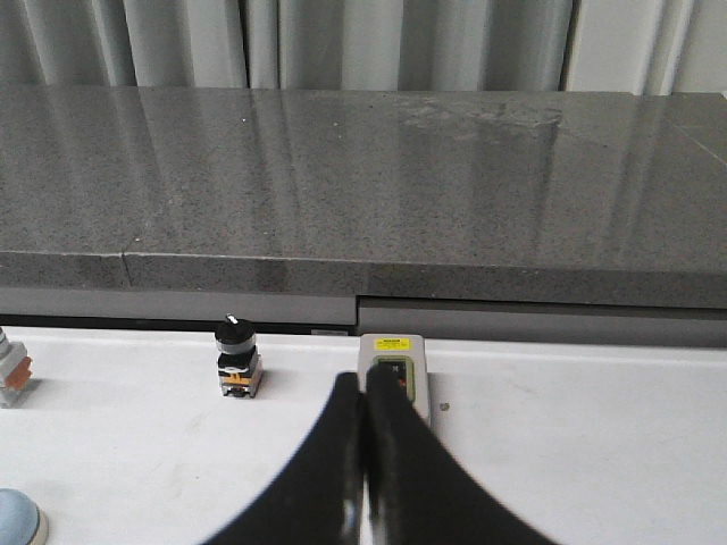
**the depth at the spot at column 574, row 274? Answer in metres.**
0.509 metres.

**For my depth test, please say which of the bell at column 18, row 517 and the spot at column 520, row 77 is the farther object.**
The spot at column 520, row 77.

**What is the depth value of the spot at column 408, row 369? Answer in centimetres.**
45.7 centimetres.

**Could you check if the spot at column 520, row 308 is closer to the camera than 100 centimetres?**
Yes.

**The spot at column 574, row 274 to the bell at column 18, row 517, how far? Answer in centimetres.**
47.0 centimetres.

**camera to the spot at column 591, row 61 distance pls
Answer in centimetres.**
101.4 centimetres.

